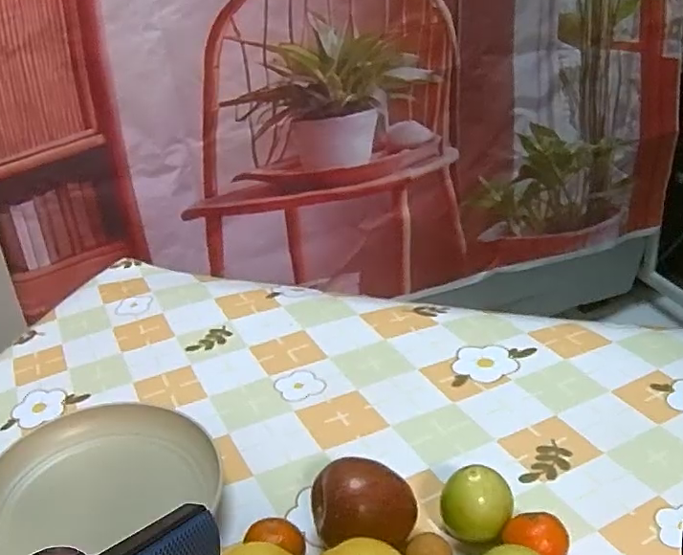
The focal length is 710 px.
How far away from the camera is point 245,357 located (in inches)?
25.21

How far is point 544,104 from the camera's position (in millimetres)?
1215

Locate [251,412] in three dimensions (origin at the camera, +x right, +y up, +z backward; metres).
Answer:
(-0.074, -0.107, -0.567)

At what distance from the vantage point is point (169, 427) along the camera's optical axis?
20.77 inches

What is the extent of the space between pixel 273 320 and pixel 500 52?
69.6cm

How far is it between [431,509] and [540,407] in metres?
0.14

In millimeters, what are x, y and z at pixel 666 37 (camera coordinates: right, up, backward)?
(611, 481, -1232)

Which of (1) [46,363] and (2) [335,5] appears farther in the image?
(2) [335,5]

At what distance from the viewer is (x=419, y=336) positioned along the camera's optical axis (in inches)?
25.35

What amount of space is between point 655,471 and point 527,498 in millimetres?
97

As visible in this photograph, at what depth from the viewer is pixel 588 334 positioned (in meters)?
0.61

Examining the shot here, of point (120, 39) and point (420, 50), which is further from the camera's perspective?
point (420, 50)

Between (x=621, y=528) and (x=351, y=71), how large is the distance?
2.698ft

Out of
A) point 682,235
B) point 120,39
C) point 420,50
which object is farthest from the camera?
point 682,235

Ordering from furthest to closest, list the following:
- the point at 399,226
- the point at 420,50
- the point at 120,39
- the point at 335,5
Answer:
the point at 399,226
the point at 420,50
the point at 335,5
the point at 120,39

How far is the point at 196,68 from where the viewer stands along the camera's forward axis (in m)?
0.97

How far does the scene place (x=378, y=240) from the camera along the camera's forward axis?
1.20 metres

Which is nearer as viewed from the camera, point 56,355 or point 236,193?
point 56,355

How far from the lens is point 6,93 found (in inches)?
34.55

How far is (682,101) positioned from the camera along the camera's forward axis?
4.502 ft

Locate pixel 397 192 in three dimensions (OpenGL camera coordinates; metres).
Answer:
(0.091, 0.140, -1.180)

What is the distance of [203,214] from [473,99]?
478mm

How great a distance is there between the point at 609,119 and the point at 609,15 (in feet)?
0.67
